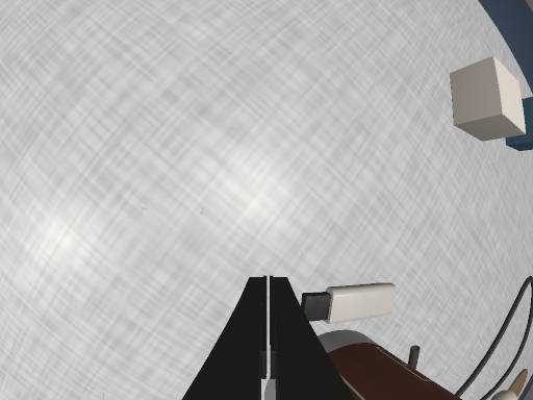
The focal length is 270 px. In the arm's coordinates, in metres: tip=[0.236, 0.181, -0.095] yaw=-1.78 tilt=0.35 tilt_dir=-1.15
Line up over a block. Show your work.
Block: pixel (527, 139)
Where the gripper would land: (266, 285)
Offset right in the picture ≈ 0.210 m
Offset up in the picture ≈ 0.083 m
Picture right, in the arm's axes = (cos(yaw), sin(yaw)) = (cos(-1.78), sin(-1.78)) = (-0.208, -0.978)
Picture up, in the arm's axes = (-sin(yaw), cos(yaw)) = (0.978, -0.208)
Move = offset right × picture right + offset up × picture up = 0.210 × (-0.208, -0.978) + 0.083 × (0.978, -0.208) = (0.037, -0.223) m
Target = tip + move = (0.236, 0.181) + (0.037, -0.223) = (0.273, -0.042) m
Length of the move = √(0.037² + (-0.223)²) = 0.226 m
Lined up to begin with (within 0.02 m)? 0.226 ≥ 0.02, so no
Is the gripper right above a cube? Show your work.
Cube: pixel (487, 101)
Where the gripper would land: (266, 285)
Offset right in the picture ≈ 0.125 m
Offset up in the picture ≈ 0.091 m
Picture right, in the arm's axes = (cos(yaw), sin(yaw)) = (cos(-1.78), sin(-1.78)) = (-0.208, -0.978)
Picture up, in the arm's axes = (-sin(yaw), cos(yaw)) = (0.978, -0.208)
Move = offset right × picture right + offset up × picture up = 0.125 × (-0.208, -0.978) + 0.091 × (0.978, -0.208) = (0.063, -0.141) m
Target = tip + move = (0.236, 0.181) + (0.063, -0.141) = (0.299, 0.040) m
Length of the move = √(0.063² + (-0.141)²) = 0.154 m
Lined up (within 0.02 m)? 0.154 ≥ 0.02, so no
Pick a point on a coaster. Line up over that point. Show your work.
Coaster: pixel (516, 379)
Where the gripper would land: (266, 285)
Offset right in the picture ≈ 0.367 m
Offset up in the picture ≈ -0.222 m
Picture right, in the arm's axes = (cos(yaw), sin(yaw)) = (cos(-1.78), sin(-1.78)) = (-0.208, -0.978)
Picture up, in the arm's axes = (-sin(yaw), cos(yaw)) = (0.978, -0.208)
Move = offset right × picture right + offset up × picture up = 0.367 × (-0.208, -0.978) + (-0.222) × (0.978, -0.208) = (-0.293, -0.313) m
Target = tip + move = (0.236, 0.181) + (-0.293, -0.313) = (-0.057, -0.132) m
Length of the move = √((-0.293)² + (-0.313)²) = 0.429 m
Lined up to begin with (within 0.02 m)? 0.429 ≥ 0.02, so no
